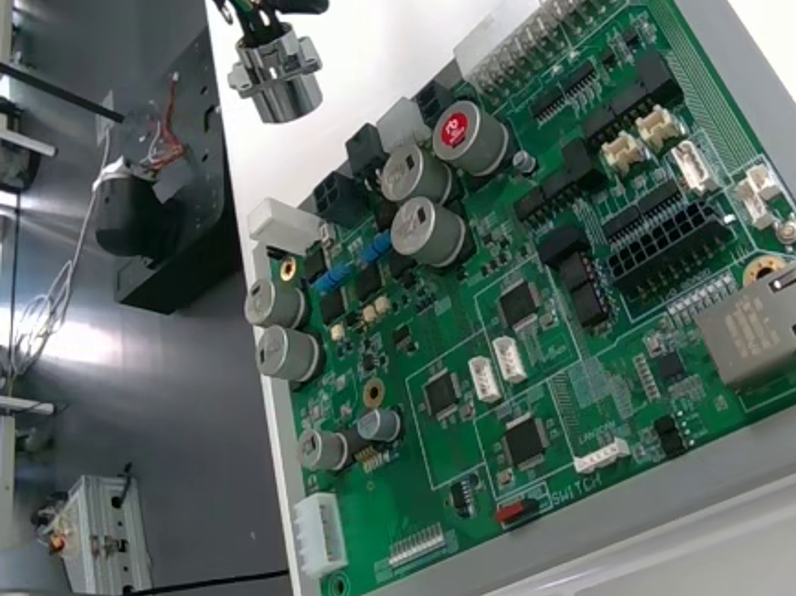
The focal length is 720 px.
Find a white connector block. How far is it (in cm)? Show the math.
Position in the image: (320, 538)
Endpoints: (311, 495), (326, 574)
Apparent size = sqrt((326 - 311)^2 + (574 - 495)^2) = 80 px
Actual size ≈ 2.5 cm
Depth = focal length * actual size / apparent size = 720 * 2.5 / 80 = 22.5 cm
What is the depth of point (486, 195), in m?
0.21
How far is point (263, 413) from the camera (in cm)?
181.7
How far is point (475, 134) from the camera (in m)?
0.20
